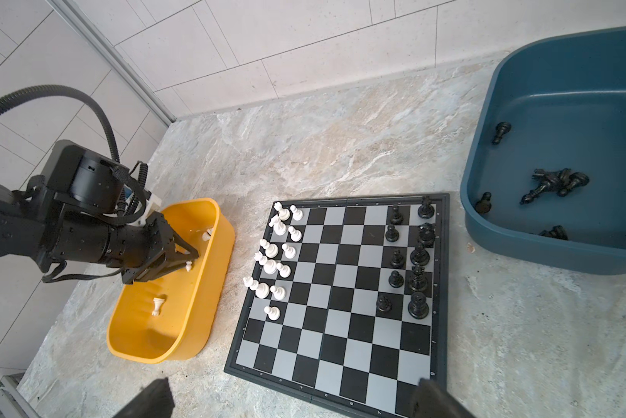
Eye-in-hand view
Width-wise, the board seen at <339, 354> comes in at 25.0 cm.
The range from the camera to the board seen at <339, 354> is 29.0 cm.
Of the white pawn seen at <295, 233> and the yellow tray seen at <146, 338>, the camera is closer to the white pawn.
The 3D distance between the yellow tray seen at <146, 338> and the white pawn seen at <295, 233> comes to 30.5 cm.
